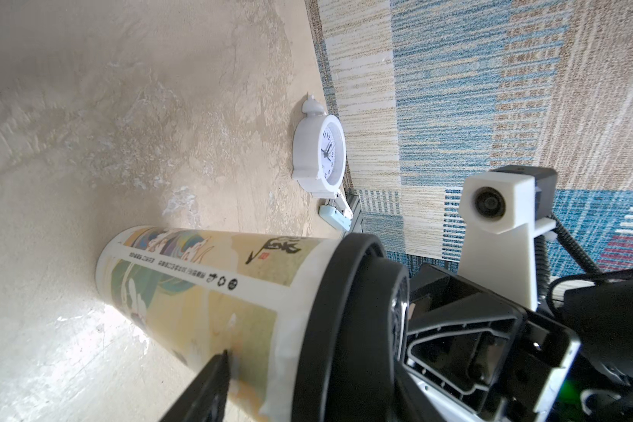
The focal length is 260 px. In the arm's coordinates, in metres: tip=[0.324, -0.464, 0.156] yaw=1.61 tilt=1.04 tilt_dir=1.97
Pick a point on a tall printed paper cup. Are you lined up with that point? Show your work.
Tall printed paper cup: at (215, 291)
Going straight down, the gripper lands at: (119, 286)
Offset right in the image ≈ -0.011 m, after correcting for the viewing angle (in raw pixels, the point is right of the landing spot)
Offset up in the image ≈ 0.025 m
Image right, in the arm's axes = (cos(yaw), sin(yaw)) = (cos(1.61), sin(1.61)) = (-0.039, 0.999)
Image up, in the arm's axes = (-sin(yaw), cos(yaw)) = (-0.999, -0.039)
Move = offset right × image right + offset up × image up = -0.011 × (-0.039, 0.999) + 0.025 × (-0.999, -0.039) = (-0.025, -0.012) m
Target = tip + move = (0.324, -0.464) + (-0.025, -0.012) = (0.299, -0.476) m
Distance to move = √((-0.025)² + (-0.012)²) = 0.028 m
Lined up (within 0.02 m)? 0.028 ≥ 0.02, so no
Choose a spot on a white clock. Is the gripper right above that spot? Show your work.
White clock: at (320, 157)
Going straight down, the gripper lands at: (119, 286)
Offset right in the image ≈ 0.241 m
Offset up in the image ≈ 0.093 m
Image right, in the arm's axes = (cos(yaw), sin(yaw)) = (cos(1.61), sin(1.61)) = (-0.039, 0.999)
Image up, in the arm's axes = (-sin(yaw), cos(yaw)) = (-0.999, -0.039)
Move = offset right × image right + offset up × image up = 0.241 × (-0.039, 0.999) + 0.093 × (-0.999, -0.039) = (-0.102, 0.237) m
Target = tip + move = (0.324, -0.464) + (-0.102, 0.237) = (0.222, -0.227) m
Distance to move = √((-0.102)² + 0.237²) = 0.258 m
Lined up (within 0.02 m)? 0.258 ≥ 0.02, so no
